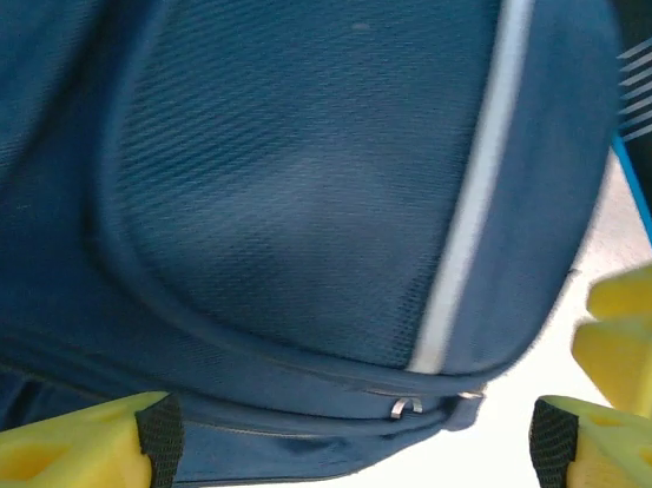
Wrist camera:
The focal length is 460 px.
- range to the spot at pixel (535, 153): 16.0 centimeters.
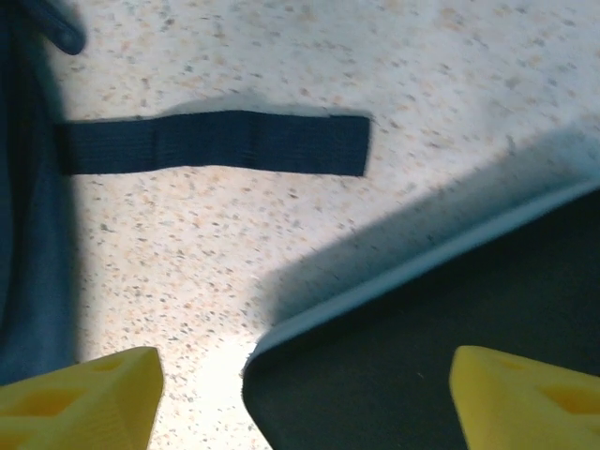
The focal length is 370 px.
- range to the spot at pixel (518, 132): 14.6 centimeters.
